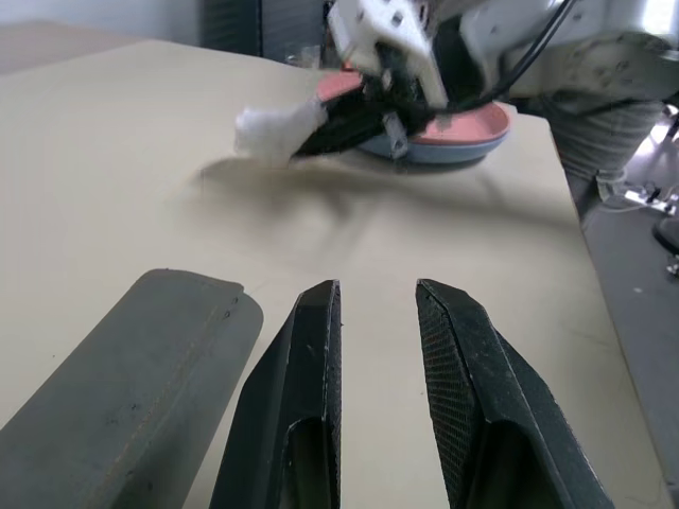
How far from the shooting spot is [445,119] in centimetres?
27.8

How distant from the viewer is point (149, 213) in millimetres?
269

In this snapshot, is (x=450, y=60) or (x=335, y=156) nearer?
(x=450, y=60)

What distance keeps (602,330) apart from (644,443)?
0.067m

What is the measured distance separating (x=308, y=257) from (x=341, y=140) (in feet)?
0.327

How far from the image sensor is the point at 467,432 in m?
0.063

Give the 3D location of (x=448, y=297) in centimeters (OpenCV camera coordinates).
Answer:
(2.2, 0.8, 8.4)

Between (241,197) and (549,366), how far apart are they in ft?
0.713

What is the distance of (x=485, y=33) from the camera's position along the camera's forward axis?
257 millimetres

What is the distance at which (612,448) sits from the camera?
0.174 m

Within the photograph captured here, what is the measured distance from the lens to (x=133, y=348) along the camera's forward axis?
0.484 feet

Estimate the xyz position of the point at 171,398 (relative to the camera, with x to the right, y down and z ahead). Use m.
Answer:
(-0.055, 0.046, 0.135)

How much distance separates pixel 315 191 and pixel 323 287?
0.231 metres

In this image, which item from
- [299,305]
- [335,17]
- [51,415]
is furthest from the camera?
[335,17]

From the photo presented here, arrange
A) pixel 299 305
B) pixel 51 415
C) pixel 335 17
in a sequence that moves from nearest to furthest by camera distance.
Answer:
pixel 299 305, pixel 51 415, pixel 335 17

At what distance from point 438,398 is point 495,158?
0.370 meters

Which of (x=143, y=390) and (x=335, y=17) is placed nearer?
(x=143, y=390)

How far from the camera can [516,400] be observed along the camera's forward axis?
6.1cm

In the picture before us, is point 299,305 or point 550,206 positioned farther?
point 550,206

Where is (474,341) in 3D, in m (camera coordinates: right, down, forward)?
(0.023, 0.014, 0.070)

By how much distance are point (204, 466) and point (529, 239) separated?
25.0 cm

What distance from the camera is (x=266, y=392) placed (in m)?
0.065

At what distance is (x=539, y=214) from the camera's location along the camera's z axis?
1.065ft
